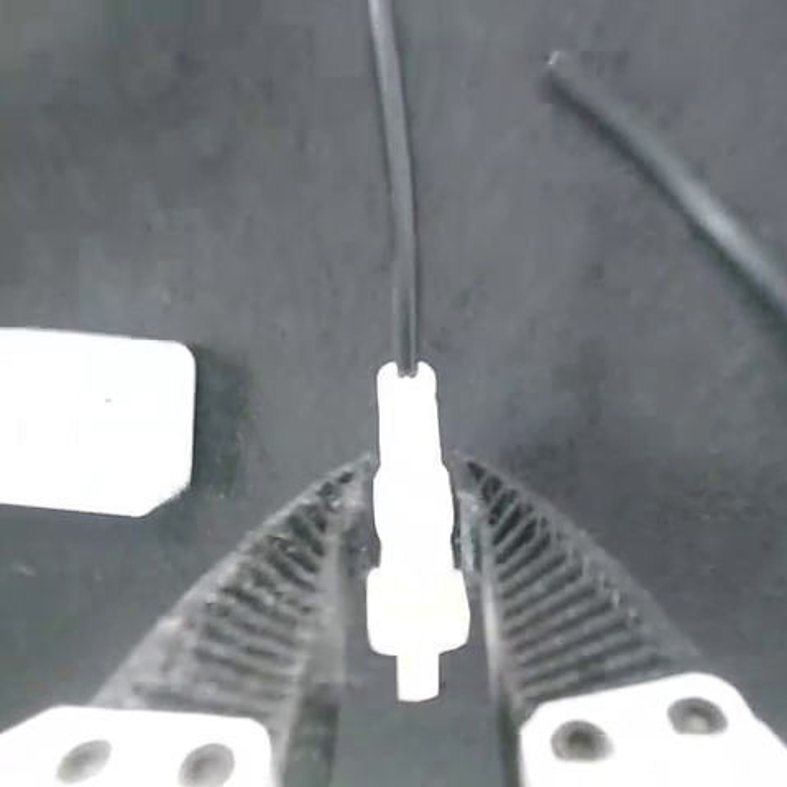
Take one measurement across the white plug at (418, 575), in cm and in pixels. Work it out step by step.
Physical size ~ 5.5 cm
Edges: (418, 365), (418, 700)
Apparent size = 700 - 365 = 335 px
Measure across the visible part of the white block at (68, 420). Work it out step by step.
Physical size ~ 3.4 cm
Edges: (61, 509), (75, 334)
Apparent size = sqrt((75 - 61)**2 + (509 - 334)**2) = 176 px
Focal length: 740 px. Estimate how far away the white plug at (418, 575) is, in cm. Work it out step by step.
Depth = focal length * physical size / apparent size = 740 * 5.5 / 335 = 12.1 cm
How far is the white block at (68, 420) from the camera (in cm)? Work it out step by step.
Depth = focal length * physical size / apparent size = 740 * 3.4 / 176 = 14.3 cm
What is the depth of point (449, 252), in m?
0.151
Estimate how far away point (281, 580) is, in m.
0.096
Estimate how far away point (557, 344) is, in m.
0.153
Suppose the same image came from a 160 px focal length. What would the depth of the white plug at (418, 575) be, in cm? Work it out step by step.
Depth = focal length * physical size / apparent size = 160 * 5.5 / 335 = 2.6 cm
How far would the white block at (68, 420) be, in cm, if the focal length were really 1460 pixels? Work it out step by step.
Depth = focal length * physical size / apparent size = 1460 * 3.4 / 176 = 28.2 cm
